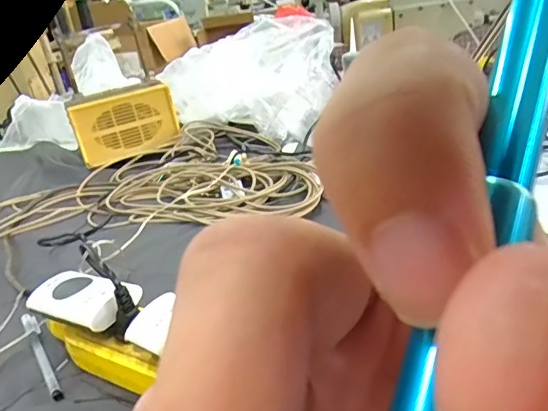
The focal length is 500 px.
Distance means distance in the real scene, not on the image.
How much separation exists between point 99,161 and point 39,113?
0.878 feet

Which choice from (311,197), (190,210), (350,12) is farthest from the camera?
(350,12)

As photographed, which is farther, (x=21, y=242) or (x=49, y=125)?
(x=49, y=125)

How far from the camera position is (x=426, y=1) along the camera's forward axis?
1044 mm

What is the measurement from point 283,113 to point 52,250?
1.305 ft

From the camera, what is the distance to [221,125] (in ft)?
2.986

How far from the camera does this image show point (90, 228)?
0.689m

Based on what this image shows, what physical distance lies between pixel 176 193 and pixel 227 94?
35.4cm

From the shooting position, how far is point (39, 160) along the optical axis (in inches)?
37.91

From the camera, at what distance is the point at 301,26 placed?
0.936 m

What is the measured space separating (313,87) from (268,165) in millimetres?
204

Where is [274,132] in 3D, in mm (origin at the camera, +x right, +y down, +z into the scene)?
(0, -127, 857)

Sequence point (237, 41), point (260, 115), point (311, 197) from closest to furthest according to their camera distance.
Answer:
point (311, 197)
point (260, 115)
point (237, 41)

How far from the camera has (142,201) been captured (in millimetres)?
727

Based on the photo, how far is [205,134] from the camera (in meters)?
0.895

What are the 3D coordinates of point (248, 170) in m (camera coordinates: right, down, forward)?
(-0.036, -0.050, 0.701)

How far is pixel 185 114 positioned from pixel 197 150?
7.75 inches

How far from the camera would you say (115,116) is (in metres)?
0.866

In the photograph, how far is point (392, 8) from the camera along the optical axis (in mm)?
1075

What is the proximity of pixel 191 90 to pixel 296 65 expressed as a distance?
0.724 feet

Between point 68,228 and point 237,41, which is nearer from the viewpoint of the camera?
point 68,228

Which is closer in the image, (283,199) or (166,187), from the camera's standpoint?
(283,199)

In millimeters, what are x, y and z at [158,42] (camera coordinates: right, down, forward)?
(-455, -642, 1951)
